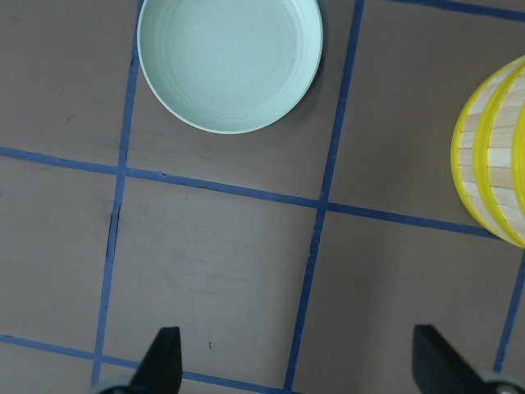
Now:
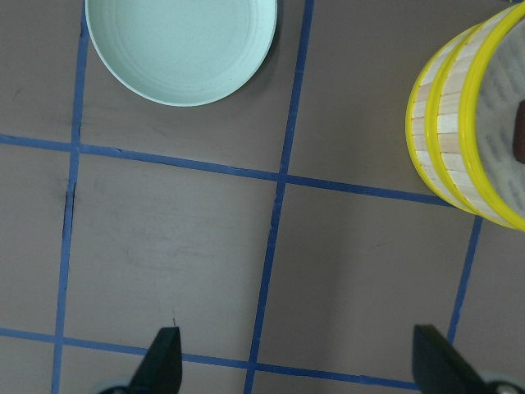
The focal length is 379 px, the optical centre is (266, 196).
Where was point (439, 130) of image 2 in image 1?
[489, 163]
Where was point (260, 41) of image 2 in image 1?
[304, 70]
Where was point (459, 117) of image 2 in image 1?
[513, 152]
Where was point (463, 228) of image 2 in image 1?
[510, 262]
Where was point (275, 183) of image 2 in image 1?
[315, 210]
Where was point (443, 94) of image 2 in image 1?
[494, 127]
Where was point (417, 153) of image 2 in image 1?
[464, 183]
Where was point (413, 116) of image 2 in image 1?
[459, 146]
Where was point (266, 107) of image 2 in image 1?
[308, 135]
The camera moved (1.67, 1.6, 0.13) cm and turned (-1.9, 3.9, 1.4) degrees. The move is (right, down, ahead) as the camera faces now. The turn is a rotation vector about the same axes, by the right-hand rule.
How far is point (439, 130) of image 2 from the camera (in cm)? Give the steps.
Same point in image 1: (489, 163)
Lens distortion: small
With the camera's turn undone = (489, 163) rotated by (1.9, -3.9, -1.4) degrees = (455, 147)
Shift in y = 147 - 130 = 17 px
Pixels from centre = 147 - 196 = -49 px
Depth = (focal length * move down - pixels from centre * move ahead) / shift = (379 * 1.6 - (-49) * 0.13) / 17 = (606.4 - (-6.37)) / 17 = 612.77 / 17 = 36.0 cm
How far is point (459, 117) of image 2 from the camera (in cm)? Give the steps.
Same point in image 1: (513, 152)
Lens distortion: small
With the camera's turn undone = (513, 152) rotated by (1.9, -3.9, -1.4) degrees = (478, 136)
Shift in x = 478 - 459 = 19 px
Pixels from centre = 478 - 266 = 212 px
Depth = (focal length * move right - pixels from centre * move ahead) / shift = (379 * 1.67 - 212 * 0.13) / 19 = (632.93 - 27.56) / 19 = 605.37 / 19 = 31.9 cm
